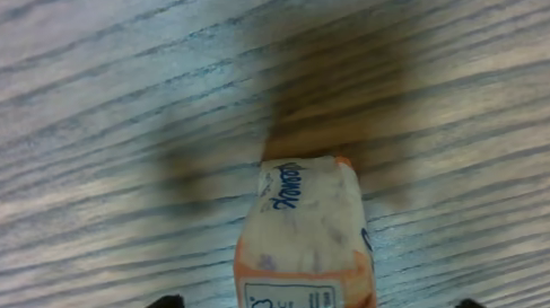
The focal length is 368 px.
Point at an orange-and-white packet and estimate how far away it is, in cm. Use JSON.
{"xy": [306, 275], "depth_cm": 7.1}
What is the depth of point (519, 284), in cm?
13.4
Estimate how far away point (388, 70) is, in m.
0.101
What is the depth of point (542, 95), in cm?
10.7
